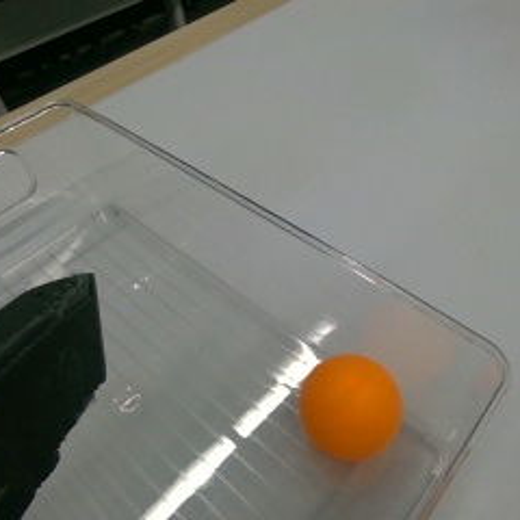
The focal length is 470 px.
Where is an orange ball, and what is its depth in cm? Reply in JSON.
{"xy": [349, 393], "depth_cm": 17.7}
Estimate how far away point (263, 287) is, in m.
0.265
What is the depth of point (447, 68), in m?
0.412
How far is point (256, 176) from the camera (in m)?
0.330
